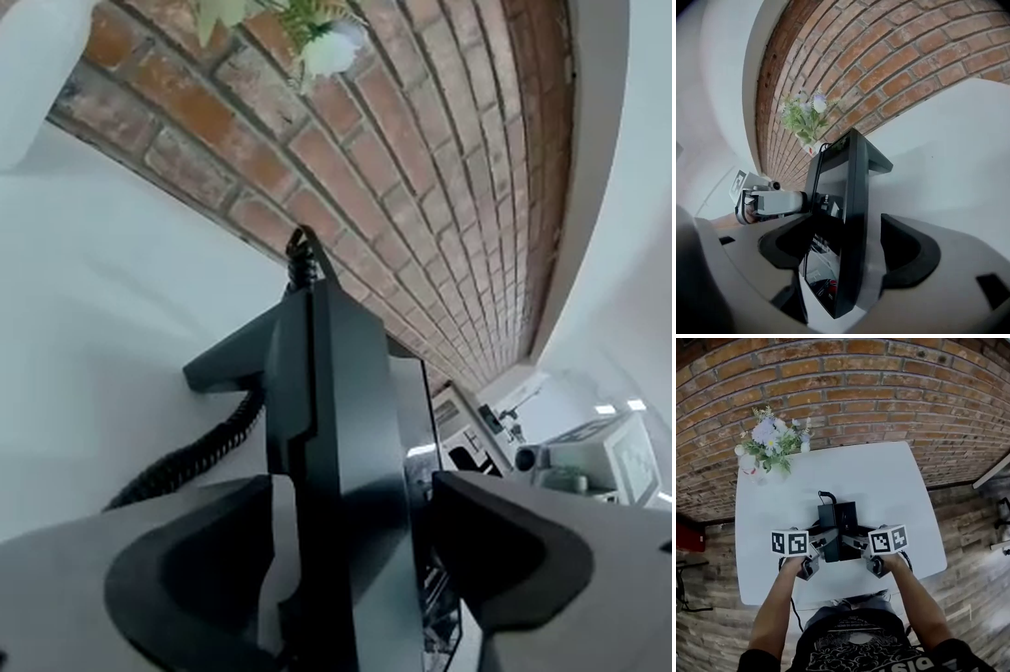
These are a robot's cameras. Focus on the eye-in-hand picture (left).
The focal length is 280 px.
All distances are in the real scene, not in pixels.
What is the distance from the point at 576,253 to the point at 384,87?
88.9 centimetres

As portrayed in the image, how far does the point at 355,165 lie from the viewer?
1.222 feet

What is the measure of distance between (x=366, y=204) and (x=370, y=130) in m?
0.12

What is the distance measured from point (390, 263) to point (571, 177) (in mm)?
584

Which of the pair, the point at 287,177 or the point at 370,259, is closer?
the point at 287,177

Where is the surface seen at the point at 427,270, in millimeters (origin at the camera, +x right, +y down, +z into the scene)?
(222, -162, 650)

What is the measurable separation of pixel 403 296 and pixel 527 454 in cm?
54.8

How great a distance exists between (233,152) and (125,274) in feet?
0.70

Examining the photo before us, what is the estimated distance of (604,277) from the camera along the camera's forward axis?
3.323ft

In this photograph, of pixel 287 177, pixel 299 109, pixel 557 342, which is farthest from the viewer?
pixel 557 342

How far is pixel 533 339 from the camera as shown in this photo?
1.90 metres

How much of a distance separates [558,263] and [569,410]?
13.006 feet

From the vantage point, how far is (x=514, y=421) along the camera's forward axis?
4184 mm

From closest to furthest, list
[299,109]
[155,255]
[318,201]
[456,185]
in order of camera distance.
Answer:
[155,255] → [299,109] → [318,201] → [456,185]

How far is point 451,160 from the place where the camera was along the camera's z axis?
42.6 centimetres

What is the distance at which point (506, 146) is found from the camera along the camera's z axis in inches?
17.49

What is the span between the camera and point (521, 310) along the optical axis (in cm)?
125.4

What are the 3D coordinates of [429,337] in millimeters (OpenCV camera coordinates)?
(329, 3, 950)

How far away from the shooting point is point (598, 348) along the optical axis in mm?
2202

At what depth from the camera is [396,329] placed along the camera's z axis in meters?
0.80

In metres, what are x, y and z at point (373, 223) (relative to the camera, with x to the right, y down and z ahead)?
(0.066, -0.199, 0.473)

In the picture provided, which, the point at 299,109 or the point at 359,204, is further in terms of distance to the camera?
the point at 359,204

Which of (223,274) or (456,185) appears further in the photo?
(456,185)
